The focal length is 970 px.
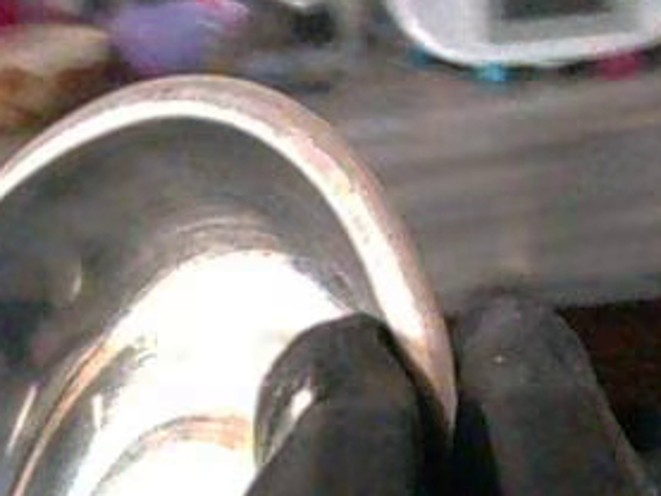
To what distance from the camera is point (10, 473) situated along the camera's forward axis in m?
0.18

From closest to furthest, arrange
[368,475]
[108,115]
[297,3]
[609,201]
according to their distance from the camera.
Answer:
[368,475] < [108,115] < [609,201] < [297,3]

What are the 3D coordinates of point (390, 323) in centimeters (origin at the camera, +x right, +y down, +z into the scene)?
(0.6, 0.7, 9.2)

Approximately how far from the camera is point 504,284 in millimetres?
462

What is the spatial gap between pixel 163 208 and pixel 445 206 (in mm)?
402

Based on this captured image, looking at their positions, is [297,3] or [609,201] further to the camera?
[297,3]

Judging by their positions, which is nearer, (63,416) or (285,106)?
(285,106)

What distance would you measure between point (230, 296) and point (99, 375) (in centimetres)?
3.7

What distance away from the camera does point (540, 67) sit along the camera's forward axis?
81.1 centimetres

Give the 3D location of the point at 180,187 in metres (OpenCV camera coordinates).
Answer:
(-0.024, -0.010, 0.157)

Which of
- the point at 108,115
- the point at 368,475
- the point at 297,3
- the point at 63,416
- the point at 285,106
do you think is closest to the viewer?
the point at 368,475

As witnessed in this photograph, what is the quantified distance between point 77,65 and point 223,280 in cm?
76.5

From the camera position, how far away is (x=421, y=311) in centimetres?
9.1

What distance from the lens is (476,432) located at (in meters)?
0.08

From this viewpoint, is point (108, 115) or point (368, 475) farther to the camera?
point (108, 115)

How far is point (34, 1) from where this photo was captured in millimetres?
1062

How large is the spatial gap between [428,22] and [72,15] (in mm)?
436

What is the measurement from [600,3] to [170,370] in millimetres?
714

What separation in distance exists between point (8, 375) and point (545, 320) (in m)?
0.13

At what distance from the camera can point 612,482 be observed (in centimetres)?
6.6

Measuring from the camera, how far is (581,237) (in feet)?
1.61

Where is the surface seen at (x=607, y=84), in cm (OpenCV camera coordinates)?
(22.1, -13.0, 77.4)

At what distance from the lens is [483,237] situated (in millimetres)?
507
